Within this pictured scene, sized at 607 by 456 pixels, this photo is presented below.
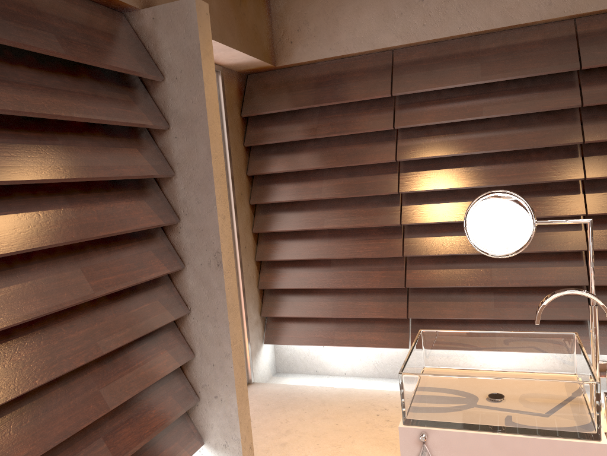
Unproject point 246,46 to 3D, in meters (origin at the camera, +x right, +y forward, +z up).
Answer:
(-0.32, 2.97, 1.03)

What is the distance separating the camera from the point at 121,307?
1.88 m

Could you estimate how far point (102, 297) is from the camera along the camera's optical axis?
1833 millimetres

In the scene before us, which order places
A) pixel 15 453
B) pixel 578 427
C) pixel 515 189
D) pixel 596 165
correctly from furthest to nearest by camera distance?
pixel 515 189, pixel 596 165, pixel 15 453, pixel 578 427

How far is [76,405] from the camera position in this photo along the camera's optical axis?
163cm

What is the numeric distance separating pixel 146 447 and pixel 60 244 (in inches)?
35.0

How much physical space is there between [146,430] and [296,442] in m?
0.92

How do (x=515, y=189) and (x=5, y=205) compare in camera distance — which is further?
(x=515, y=189)

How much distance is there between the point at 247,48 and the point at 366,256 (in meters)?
1.40

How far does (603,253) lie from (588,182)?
0.39m

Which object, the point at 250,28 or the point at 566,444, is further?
the point at 250,28

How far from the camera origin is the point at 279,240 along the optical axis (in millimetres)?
3479

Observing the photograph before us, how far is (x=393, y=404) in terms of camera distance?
289cm

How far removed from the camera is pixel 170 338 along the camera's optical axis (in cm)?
213

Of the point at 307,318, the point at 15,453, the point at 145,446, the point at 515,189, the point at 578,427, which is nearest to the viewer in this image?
the point at 578,427

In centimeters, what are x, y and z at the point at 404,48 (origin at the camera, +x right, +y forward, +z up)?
(61, 315, 107)

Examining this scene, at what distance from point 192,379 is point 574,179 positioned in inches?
85.4

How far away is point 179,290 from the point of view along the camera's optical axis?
2193 millimetres

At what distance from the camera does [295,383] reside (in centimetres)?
350

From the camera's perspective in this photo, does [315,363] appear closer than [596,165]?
No

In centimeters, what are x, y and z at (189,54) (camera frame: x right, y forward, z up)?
(-44, 205, 68)

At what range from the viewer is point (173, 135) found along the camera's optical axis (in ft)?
6.93

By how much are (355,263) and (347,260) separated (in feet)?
0.19
